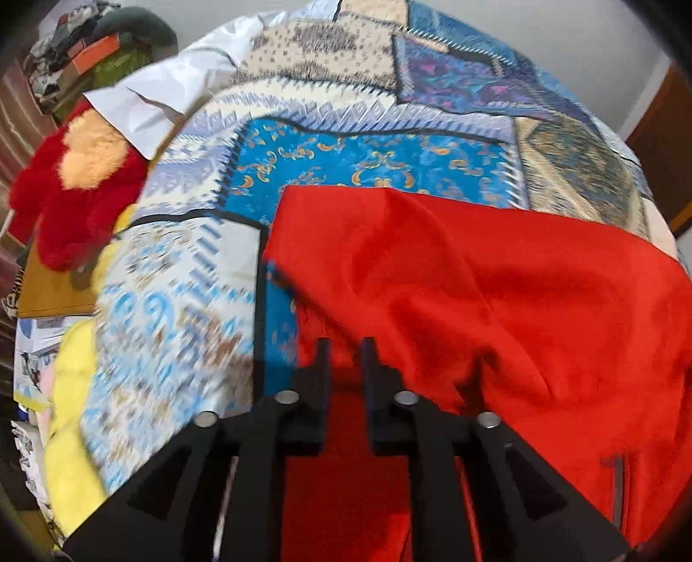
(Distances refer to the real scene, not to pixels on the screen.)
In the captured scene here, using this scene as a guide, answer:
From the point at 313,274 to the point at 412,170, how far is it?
0.134 m

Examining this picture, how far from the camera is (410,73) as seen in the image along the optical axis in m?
0.283

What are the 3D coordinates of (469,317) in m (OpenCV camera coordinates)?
(0.069, 0.021, 0.137)

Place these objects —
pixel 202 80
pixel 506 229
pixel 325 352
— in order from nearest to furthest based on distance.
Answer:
pixel 325 352, pixel 506 229, pixel 202 80

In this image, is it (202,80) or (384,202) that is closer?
(384,202)

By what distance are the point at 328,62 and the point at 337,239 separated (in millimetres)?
284

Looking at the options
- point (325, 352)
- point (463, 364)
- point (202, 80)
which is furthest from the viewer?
point (202, 80)

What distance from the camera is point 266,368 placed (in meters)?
0.133

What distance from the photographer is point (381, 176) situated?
215mm

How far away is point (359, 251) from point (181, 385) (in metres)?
0.127

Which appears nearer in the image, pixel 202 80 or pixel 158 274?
pixel 158 274

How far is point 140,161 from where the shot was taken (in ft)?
0.723

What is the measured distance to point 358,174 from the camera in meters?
0.215

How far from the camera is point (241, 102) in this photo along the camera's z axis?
0.230 m

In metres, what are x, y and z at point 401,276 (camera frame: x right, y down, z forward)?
(0.033, -0.003, 0.157)

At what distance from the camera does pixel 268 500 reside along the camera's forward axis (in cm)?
4.1

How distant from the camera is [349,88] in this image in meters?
0.252

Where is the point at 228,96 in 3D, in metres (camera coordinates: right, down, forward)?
(-0.135, -0.211, 0.231)

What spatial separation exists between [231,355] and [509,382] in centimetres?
14.7

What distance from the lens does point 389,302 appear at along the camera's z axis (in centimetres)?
15.4

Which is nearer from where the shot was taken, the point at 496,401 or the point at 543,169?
the point at 496,401

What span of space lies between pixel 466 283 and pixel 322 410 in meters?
0.111

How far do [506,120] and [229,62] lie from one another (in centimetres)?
40.6
